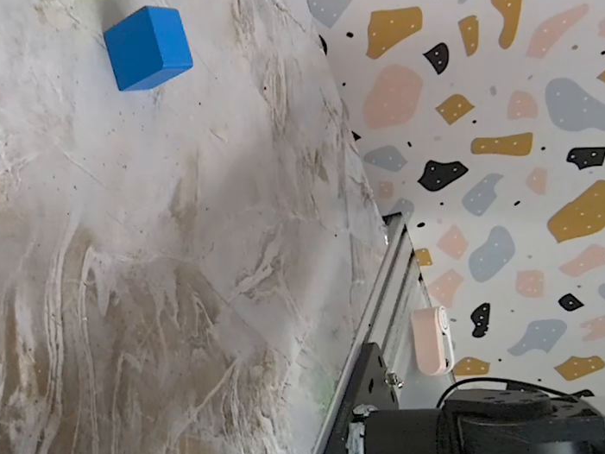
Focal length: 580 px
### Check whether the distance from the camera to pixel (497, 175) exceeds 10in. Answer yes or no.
yes

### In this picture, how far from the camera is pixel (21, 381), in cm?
approx. 20.1cm

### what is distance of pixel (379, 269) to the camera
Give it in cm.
approx. 62.8cm

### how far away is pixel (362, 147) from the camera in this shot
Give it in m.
approx. 0.717m

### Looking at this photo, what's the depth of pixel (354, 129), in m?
approx. 0.711m

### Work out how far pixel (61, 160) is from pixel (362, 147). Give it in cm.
approx. 49.7cm

